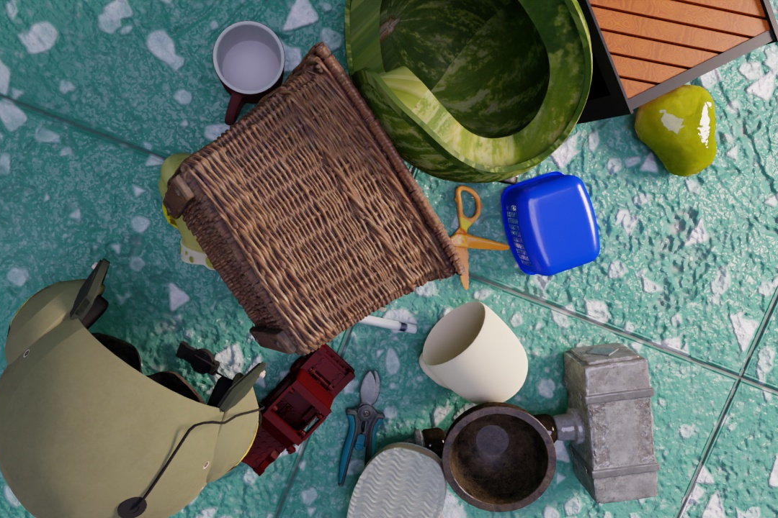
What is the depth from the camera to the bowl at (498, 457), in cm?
74.0
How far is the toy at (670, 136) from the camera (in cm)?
78.0
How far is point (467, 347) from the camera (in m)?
0.725
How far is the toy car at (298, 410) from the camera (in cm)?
77.0
